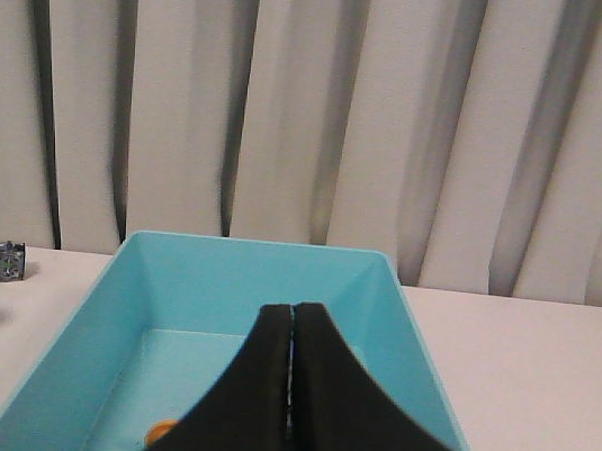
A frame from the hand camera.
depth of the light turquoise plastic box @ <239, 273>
Approximately 51.6 cm.
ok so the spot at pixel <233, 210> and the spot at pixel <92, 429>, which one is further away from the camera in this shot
The spot at pixel <233, 210>.
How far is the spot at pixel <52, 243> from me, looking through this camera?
Approximately 68.9 cm.
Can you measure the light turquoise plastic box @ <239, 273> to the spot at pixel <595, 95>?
Approximately 40.3 cm.
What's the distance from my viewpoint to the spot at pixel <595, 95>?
Approximately 57.1 cm.
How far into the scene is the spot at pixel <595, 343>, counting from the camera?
Approximately 61.3 cm.
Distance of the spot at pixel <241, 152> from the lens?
Approximately 61.2 cm.
